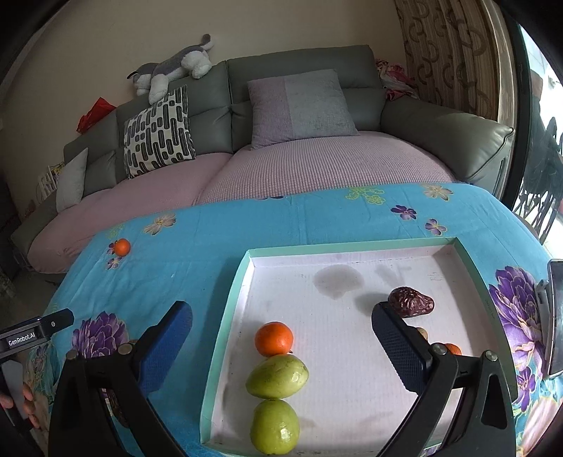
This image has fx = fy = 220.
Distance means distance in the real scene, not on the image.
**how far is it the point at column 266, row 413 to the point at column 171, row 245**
33.3 cm

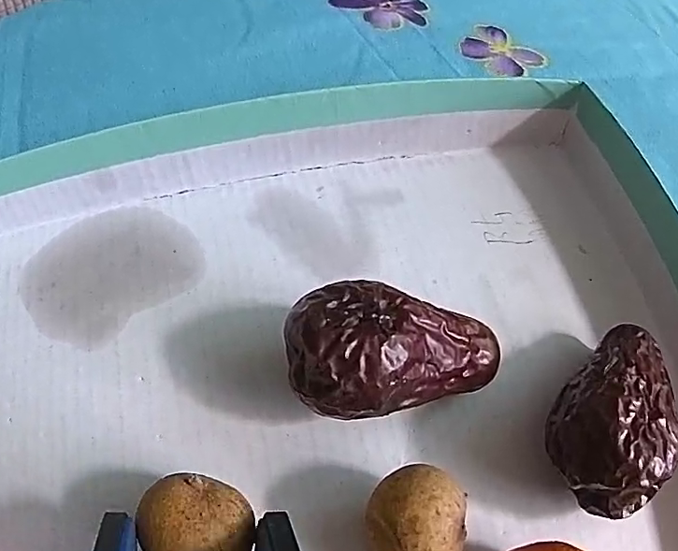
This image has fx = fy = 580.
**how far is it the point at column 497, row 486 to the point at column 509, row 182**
10.9 cm

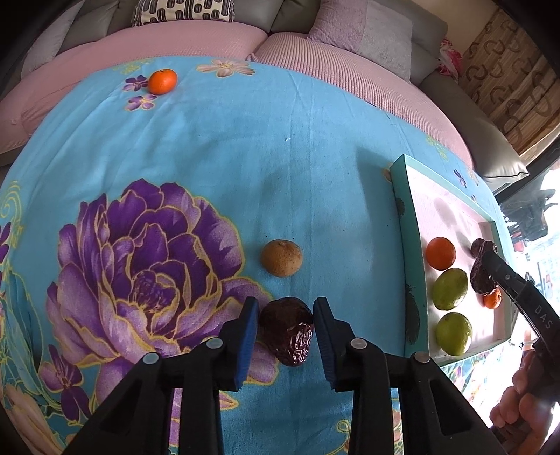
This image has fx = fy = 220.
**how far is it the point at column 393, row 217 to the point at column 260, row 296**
16.3 cm

